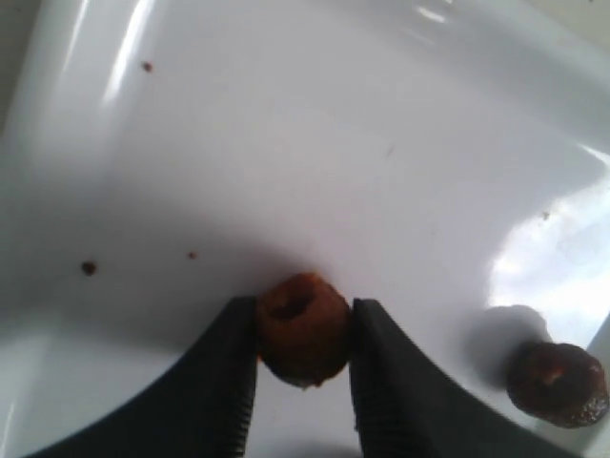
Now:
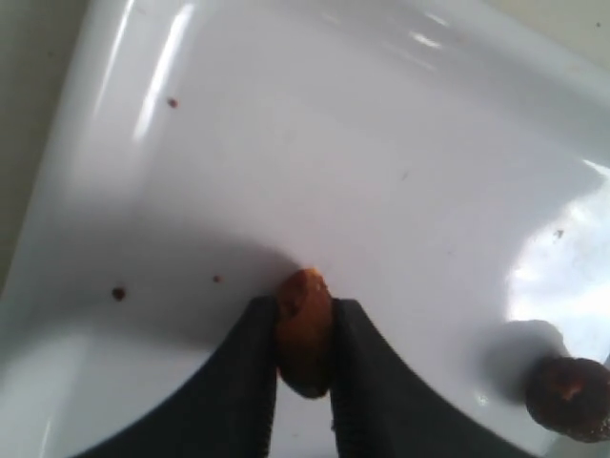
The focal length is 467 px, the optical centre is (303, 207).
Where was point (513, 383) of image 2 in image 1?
[494, 367]
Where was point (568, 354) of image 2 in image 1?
[550, 339]
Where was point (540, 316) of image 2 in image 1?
[524, 301]
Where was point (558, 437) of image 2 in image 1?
[538, 423]
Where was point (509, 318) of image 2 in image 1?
[492, 303]
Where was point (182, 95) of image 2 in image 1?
[157, 60]
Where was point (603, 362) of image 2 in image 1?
[586, 347]
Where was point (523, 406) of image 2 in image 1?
[504, 392]
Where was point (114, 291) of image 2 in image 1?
[84, 265]
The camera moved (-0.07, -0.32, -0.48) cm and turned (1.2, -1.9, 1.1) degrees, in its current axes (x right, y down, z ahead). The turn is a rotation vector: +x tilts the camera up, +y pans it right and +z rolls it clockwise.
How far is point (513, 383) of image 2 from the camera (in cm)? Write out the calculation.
Match in image 1: (494, 367)
Lens distortion: small
With the camera's turn undone = (494, 367) rotated by (-1.2, 1.9, -1.1) degrees = (517, 376)
Parallax in y = 376 − 383 = -7 px, too small to triangulate
Estimated depth ≈ 14.7 cm
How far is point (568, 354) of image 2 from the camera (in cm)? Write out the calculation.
Match in image 1: (550, 339)
Lens distortion: small
With the camera's turn undone = (550, 339) rotated by (-1.2, 1.9, -1.1) degrees = (574, 347)
Parallax in y = 347 − 354 = -7 px, too small to triangulate
Estimated depth ≈ 14.8 cm
